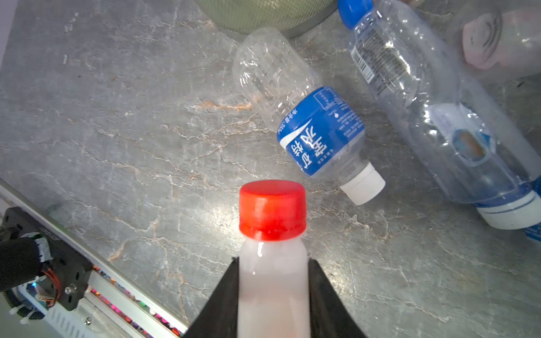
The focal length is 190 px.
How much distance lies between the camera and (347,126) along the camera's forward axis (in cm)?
13.9

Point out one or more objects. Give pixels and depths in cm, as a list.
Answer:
- red-capped bottle (272, 213): 7.3 cm

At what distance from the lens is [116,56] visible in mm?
280

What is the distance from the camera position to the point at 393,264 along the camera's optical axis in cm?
18.2

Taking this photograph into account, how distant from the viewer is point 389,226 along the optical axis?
18.4 centimetres

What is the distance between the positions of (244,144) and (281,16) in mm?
130

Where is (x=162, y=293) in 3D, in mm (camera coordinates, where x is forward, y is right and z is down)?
(247, -145, 161)

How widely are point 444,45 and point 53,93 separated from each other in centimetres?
51.8

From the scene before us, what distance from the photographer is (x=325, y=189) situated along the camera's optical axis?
0.654 feet

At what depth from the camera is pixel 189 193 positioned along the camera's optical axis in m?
0.241

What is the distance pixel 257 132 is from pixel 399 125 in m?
0.138

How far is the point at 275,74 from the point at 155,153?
0.198 metres

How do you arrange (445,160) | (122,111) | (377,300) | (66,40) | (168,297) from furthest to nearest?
1. (66,40)
2. (122,111)
3. (168,297)
4. (377,300)
5. (445,160)

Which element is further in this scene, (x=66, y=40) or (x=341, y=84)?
(x=66, y=40)

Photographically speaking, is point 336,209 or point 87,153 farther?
point 87,153

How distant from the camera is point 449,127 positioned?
0.435ft

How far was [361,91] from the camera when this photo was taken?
193mm

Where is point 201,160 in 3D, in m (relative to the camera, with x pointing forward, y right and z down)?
(0.238, -0.091, -0.003)
